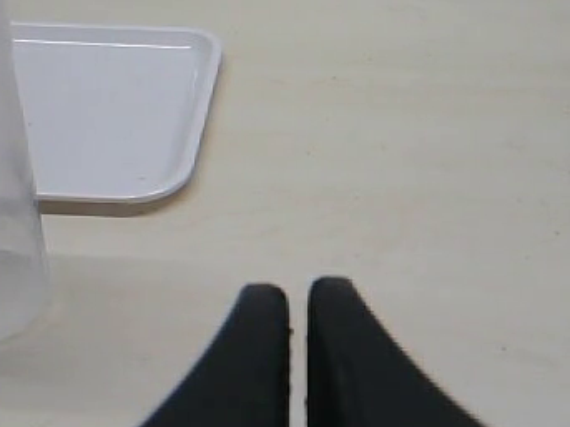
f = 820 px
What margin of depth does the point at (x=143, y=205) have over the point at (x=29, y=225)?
Estimated 3.6 inches.
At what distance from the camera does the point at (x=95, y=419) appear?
Around 13.1 inches.
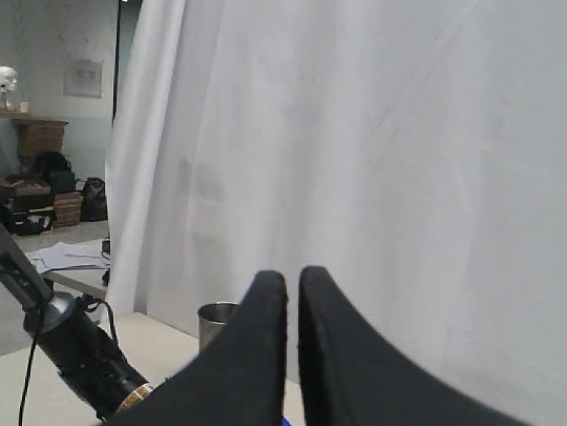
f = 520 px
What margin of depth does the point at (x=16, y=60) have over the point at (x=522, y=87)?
Estimated 160.8 inches.
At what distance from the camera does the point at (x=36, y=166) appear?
Around 198.7 inches.
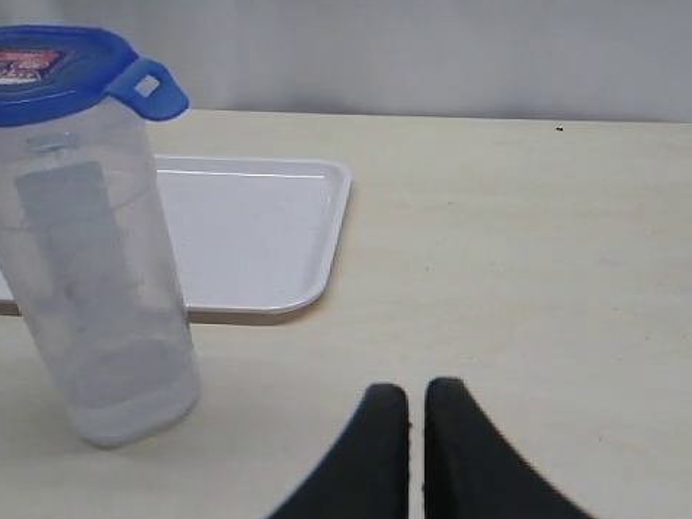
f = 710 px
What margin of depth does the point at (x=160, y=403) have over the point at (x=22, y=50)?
Estimated 2.2 inches.
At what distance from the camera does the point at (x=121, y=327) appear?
Around 12.5 inches.
